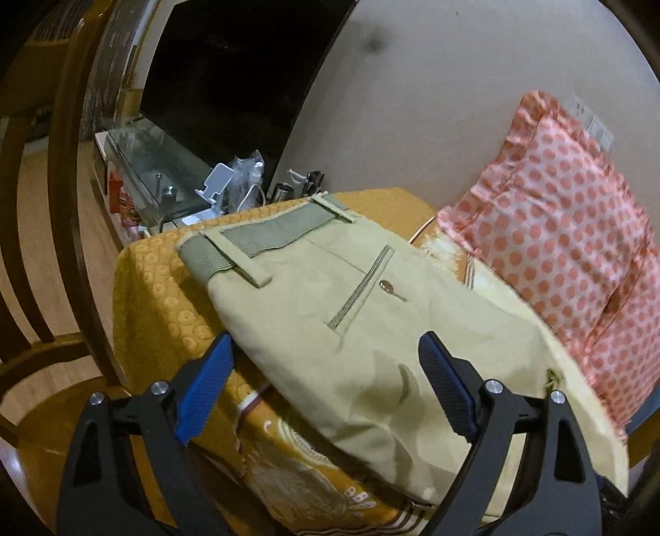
<question>Depth estimate for the wall at (433, 102), please. (Unit: millimeters) Just the number.</question>
<answer>508</answer>
<question>Can the camera see the dark screen right now?</question>
<answer>Yes.</answer>
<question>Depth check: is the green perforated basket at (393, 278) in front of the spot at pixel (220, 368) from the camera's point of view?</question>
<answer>Not visible.</answer>
<question>Farther one, the spot at pixel (221, 382) or the bed at (157, 297)?</question>
<answer>bed at (157, 297)</answer>
<question>Locate the pants and estimate the distance from the camera (millimeters).</question>
<answer>(354, 313), 146 millimetres</answer>
<question>How far does the spot at pixel (270, 290) lie from the point of view of this shot (millimeters)? Just the number.</question>
<answer>129</answer>
